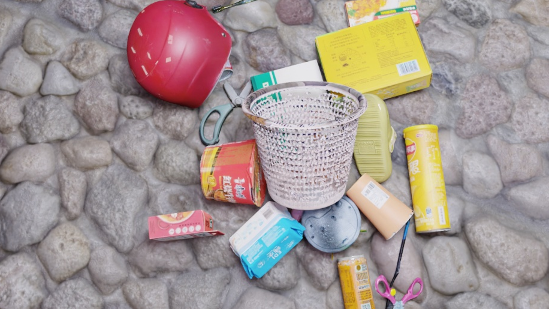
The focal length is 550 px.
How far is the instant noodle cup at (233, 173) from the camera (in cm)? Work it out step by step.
Edges: (241, 141), (241, 204)
Real size parallel to the image plane ≈ 12.5 cm
Size in pixels = 204 - 141 = 63 px
Depth = focal length * real size / size in pixels = 550 * 12.5 / 63 = 109.1 cm
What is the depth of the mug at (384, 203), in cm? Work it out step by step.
Edges: (355, 182), (401, 228)
Real size parallel to the image plane ≈ 12.9 cm
Size in pixels = sqrt((401 - 355)^2 + (228 - 182)^2) = 65 px
Depth = focal length * real size / size in pixels = 550 * 12.9 / 65 = 109.2 cm
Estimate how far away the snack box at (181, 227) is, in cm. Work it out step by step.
Edges: (149, 239), (221, 231)
Real size parallel to the image plane ≈ 14.0 cm
Size in pixels = sqrt((221 - 149)^2 + (239 - 231)^2) = 72 px
Depth = focal length * real size / size in pixels = 550 * 14.0 / 72 = 106.9 cm
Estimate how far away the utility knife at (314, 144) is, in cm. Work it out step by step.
Edges: (264, 142), (352, 146)
Real size parallel to the image plane ≈ 18.7 cm
Size in pixels = sqrt((352 - 264)^2 + (146 - 142)^2) = 88 px
Depth = focal length * real size / size in pixels = 550 * 18.7 / 88 = 116.9 cm
